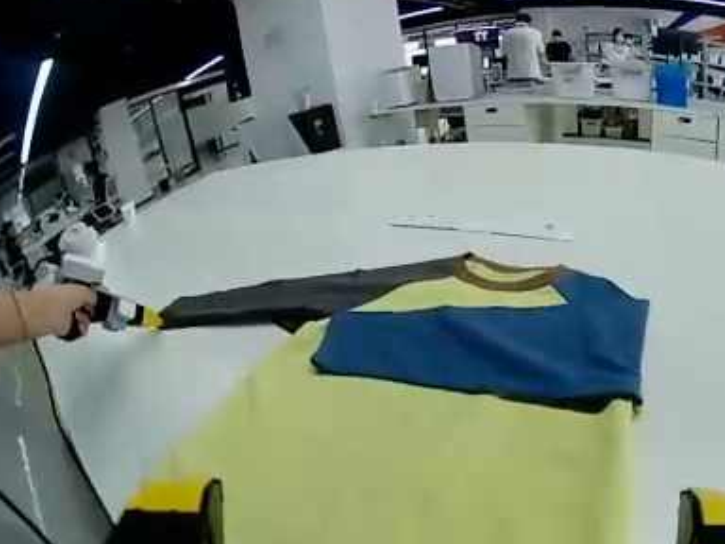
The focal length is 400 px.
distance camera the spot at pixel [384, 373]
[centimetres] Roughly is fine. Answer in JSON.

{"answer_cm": 34}

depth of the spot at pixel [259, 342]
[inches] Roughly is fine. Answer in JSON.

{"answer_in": 18}

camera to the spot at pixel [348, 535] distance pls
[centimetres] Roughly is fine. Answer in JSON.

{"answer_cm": 22}

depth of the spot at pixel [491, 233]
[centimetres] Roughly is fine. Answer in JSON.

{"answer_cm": 55}

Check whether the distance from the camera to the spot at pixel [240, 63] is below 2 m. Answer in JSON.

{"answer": false}

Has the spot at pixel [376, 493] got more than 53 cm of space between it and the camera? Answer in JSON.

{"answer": false}

